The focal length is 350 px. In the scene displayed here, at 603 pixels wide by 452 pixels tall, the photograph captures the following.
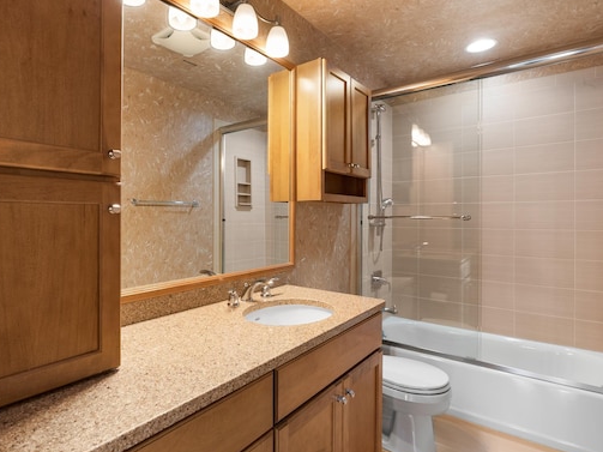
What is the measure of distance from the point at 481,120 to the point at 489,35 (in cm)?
71

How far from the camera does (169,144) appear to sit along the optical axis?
1249mm

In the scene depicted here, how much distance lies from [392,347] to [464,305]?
764 millimetres

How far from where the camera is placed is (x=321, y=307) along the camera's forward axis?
1.55 meters

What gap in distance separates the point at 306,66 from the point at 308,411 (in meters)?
1.56

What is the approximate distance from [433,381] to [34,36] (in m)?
2.16

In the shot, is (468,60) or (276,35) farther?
(468,60)

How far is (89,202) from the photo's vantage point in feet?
2.42

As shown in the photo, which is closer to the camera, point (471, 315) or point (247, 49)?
point (247, 49)

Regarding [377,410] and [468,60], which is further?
[468,60]

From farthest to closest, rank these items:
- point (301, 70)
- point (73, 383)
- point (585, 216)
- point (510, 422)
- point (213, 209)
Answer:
point (585, 216), point (510, 422), point (301, 70), point (213, 209), point (73, 383)

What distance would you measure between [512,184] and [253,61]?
7.33 ft

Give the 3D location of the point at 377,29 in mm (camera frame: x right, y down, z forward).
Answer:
(447, -1192, 2115)

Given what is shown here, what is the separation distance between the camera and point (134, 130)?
113cm

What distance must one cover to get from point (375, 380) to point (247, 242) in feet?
2.70

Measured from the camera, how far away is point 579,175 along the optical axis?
263 cm

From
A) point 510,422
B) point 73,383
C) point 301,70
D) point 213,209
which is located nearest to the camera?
point 73,383

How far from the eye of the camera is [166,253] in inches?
49.6

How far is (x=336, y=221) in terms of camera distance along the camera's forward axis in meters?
2.28

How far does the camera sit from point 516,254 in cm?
283

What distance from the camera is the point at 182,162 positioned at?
4.28 feet

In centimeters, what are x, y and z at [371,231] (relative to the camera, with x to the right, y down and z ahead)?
(53, 4, 276)

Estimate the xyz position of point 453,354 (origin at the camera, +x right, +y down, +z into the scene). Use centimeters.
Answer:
(105, 89, 255)
